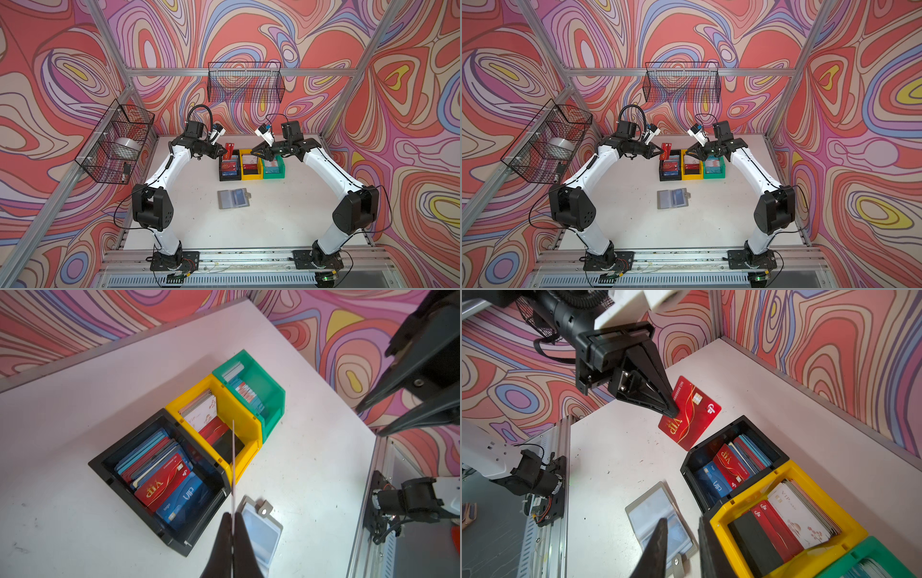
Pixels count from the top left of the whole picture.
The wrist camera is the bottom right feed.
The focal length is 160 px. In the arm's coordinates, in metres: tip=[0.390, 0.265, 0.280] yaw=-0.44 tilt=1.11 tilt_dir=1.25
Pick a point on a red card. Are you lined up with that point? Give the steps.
Red card: at (693, 414)
Going straight down, the gripper lands at: (716, 550)
Offset right in the image ≈ 0.001 m
Offset up in the image ≈ 0.115 m
Image right, in the arm's axes = (cos(yaw), sin(yaw)) = (cos(-0.44), sin(-0.44)) = (0.905, -0.426)
Image up, in the arm's axes = (-sin(yaw), cos(yaw)) = (0.426, 0.905)
Move = offset right · image right + offset up · image up = 0.001 · (0.905, -0.426) + 0.115 · (0.426, 0.905) = (0.050, 0.104) m
New position = tip + move = (0.390, 0.265) + (0.050, 0.104) = (0.440, 0.369) m
Distance to move = √(0.050² + 0.104²) = 0.115 m
Lined up (within 0.02 m)? 0.115 ≥ 0.02, so no
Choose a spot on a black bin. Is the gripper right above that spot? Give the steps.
Black bin: at (763, 438)
Going straight down, the gripper lands at: (716, 550)
Offset right in the image ≈ 0.116 m
Offset up in the image ≈ 0.166 m
Image right, in the arm's axes = (cos(yaw), sin(yaw)) = (cos(-0.44), sin(-0.44)) = (0.905, -0.426)
Image up, in the arm's axes = (-sin(yaw), cos(yaw)) = (0.426, 0.905)
Move = offset right · image right + offset up · image up = 0.116 · (0.905, -0.426) + 0.166 · (0.426, 0.905) = (0.176, 0.101) m
New position = tip + move = (0.390, 0.265) + (0.176, 0.101) = (0.566, 0.366) m
Distance to move = √(0.176² + 0.101²) = 0.203 m
Lined up (within 0.02 m)? 0.203 ≥ 0.02, so no
